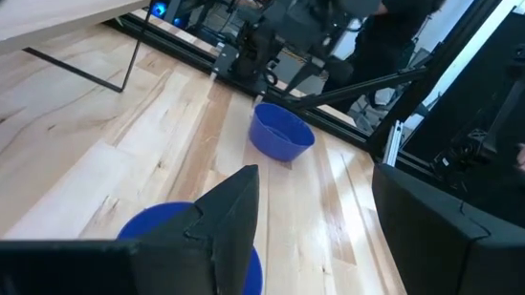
Laterally, the blue bowl at (160,213) lies away from the gripper tips by 13 centimetres to the left.
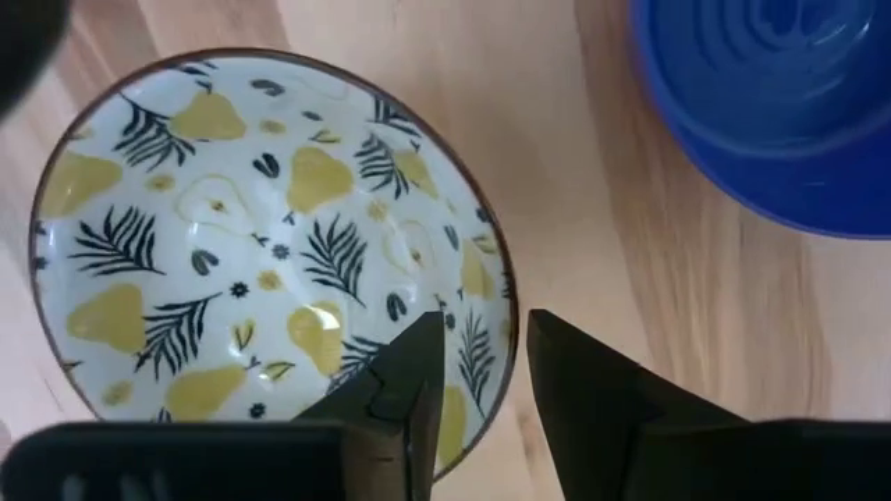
Laterally, the blue bowl at (766,68) lies away from the gripper tips by 8 centimetres to the right.
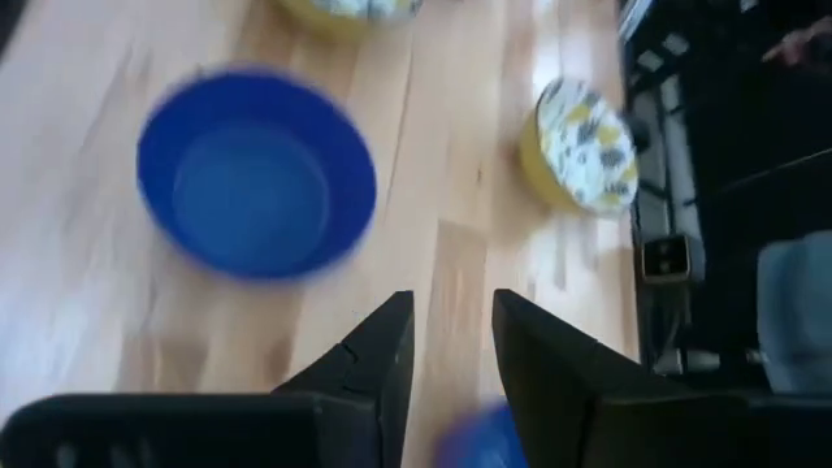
Laterally, the cream floral mini bowl at (576,142) lies away from the gripper tips by 14 centimetres to the right.
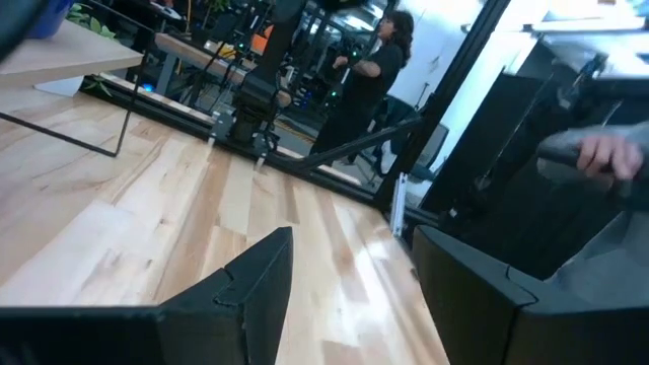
Laterally, the blue bowl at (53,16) lies away from the gripper tips by 25 centimetres to the left.
